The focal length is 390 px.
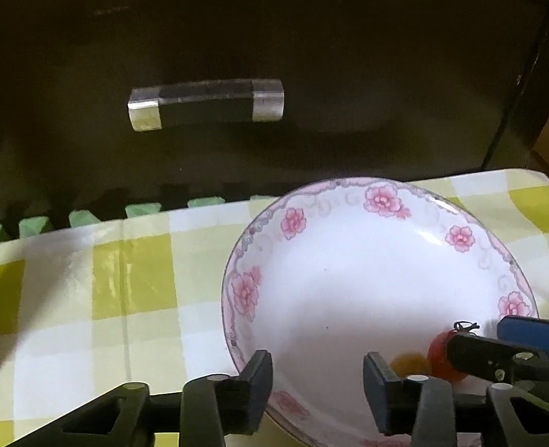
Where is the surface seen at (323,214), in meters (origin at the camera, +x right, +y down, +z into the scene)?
(0.031, -0.006, 0.247)

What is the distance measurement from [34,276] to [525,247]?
0.362 m

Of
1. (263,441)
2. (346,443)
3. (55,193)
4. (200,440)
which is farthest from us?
(55,193)

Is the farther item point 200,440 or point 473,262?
point 473,262

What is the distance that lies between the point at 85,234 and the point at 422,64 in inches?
10.03

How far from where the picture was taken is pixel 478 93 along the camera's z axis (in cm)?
24.4

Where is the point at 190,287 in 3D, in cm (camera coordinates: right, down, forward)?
(-5.1, 3.8, 22.9)

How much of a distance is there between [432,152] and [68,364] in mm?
293

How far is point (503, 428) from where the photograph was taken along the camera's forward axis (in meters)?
0.062

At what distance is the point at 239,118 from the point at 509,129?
8.49 inches

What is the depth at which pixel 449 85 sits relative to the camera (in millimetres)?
238

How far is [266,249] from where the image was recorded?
22.4cm

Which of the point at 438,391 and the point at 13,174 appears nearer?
the point at 438,391

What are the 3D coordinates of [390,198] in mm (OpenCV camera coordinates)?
(78, -18, 252)

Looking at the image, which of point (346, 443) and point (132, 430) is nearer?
point (132, 430)

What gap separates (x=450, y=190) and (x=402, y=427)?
24.4cm

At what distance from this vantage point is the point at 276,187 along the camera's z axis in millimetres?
284

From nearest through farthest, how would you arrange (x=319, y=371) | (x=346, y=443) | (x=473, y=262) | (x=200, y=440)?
(x=200, y=440) → (x=346, y=443) → (x=319, y=371) → (x=473, y=262)

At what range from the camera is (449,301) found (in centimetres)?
22.1

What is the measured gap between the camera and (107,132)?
0.748 feet

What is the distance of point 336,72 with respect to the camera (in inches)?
8.87

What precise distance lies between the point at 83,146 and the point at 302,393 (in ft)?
0.664

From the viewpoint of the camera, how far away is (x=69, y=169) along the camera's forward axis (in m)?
0.239
